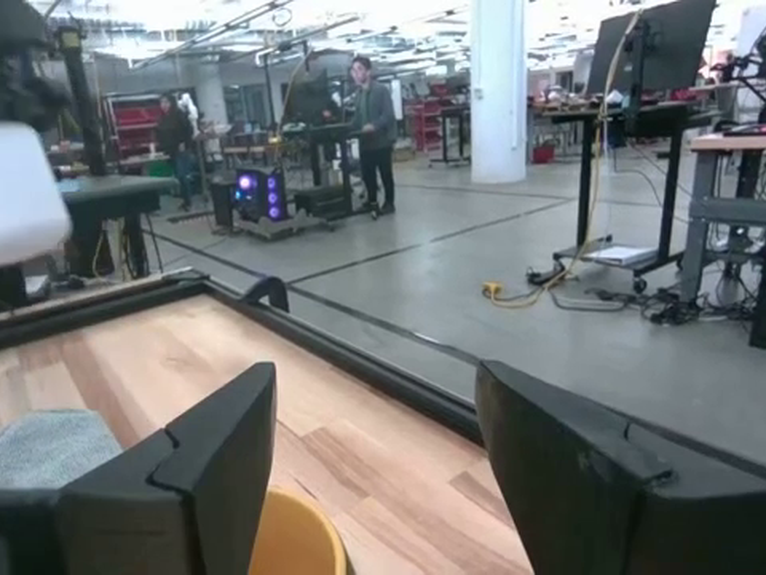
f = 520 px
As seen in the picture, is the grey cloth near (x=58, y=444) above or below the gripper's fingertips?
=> Below
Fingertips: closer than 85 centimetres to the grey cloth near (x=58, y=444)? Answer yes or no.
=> Yes
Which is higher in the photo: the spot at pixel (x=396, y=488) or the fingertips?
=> The fingertips
